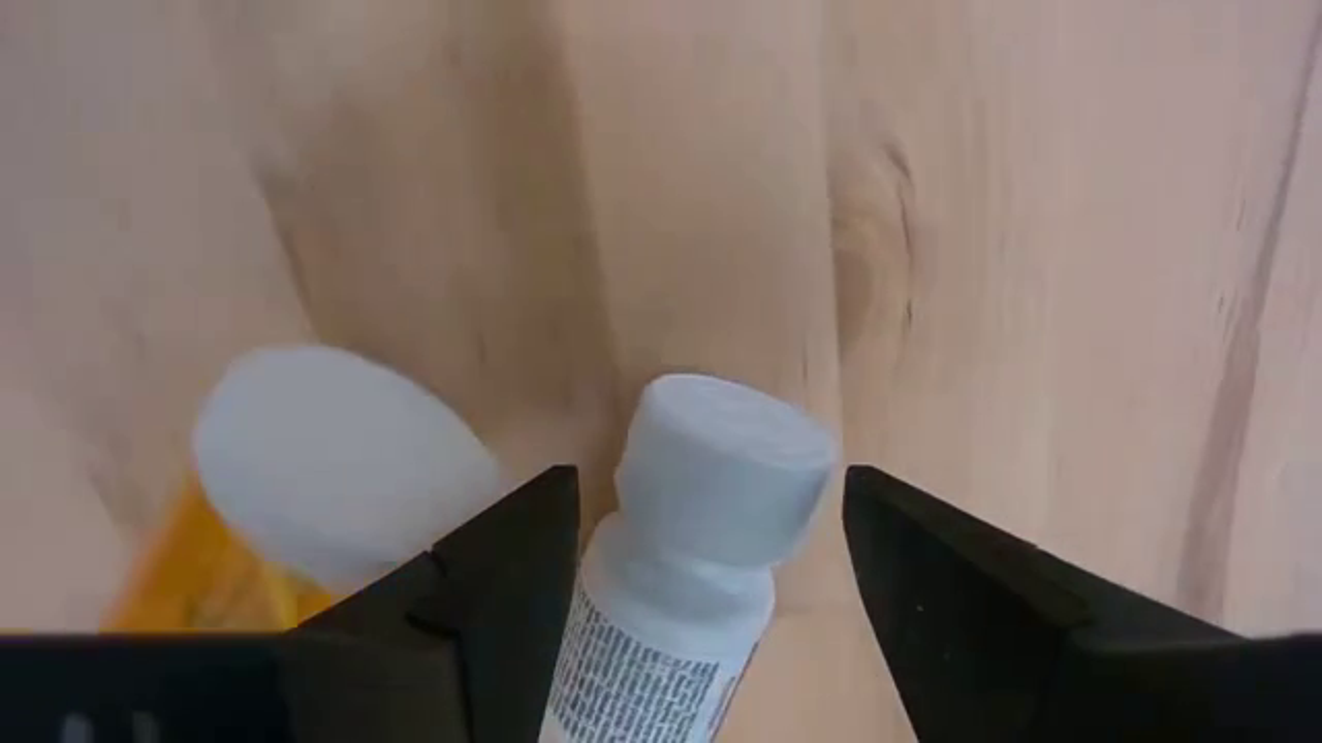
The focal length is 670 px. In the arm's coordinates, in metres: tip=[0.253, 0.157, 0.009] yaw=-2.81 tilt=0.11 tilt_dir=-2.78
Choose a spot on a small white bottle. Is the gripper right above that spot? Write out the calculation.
Small white bottle: pixel (693, 525)
Where the gripper would land: (720, 487)
Offset right in the picture ≈ -0.006 m
Offset up in the picture ≈ -0.001 m
Picture right, in the arm's axes = (cos(yaw), sin(yaw)) = (cos(-2.81), sin(-2.81)) = (-0.946, -0.326)
Picture up, in the arm's axes = (-sin(yaw), cos(yaw)) = (0.326, -0.946)
Move = offset right * picture right + offset up * picture up = -0.006 * (-0.946, -0.326) + (-0.001) * (0.326, -0.946) = (0.005, 0.003) m
New position = tip + move = (0.253, 0.157) + (0.005, 0.003) = (0.258, 0.160) m
Length of the move = sqrt(0.005^2 + 0.003^2) = 0.006 m
Lined up (within 0.02 m)? 0.006 < 0.02, so yes
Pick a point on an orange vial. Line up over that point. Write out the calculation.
Orange vial: pixel (310, 496)
Where the gripper would land: (720, 487)
Offset right in the picture ≈ -0.059 m
Offset up in the picture ≈ 0.008 m
Picture right, in the arm's axes = (cos(yaw), sin(yaw)) = (cos(-2.81), sin(-2.81)) = (-0.946, -0.326)
Picture up, in the arm's axes = (-sin(yaw), cos(yaw)) = (0.326, -0.946)
Move = offset right * picture right + offset up * picture up = -0.059 * (-0.946, -0.326) + 0.008 * (0.326, -0.946) = (0.058, 0.012) m
New position = tip + move = (0.253, 0.157) + (0.058, 0.012) = (0.311, 0.169) m
Length of the move = sqrt(0.058^2 + 0.012^2) = 0.059 m
Lined up already (within 0.02 m)? 0.059 >= 0.02, so no
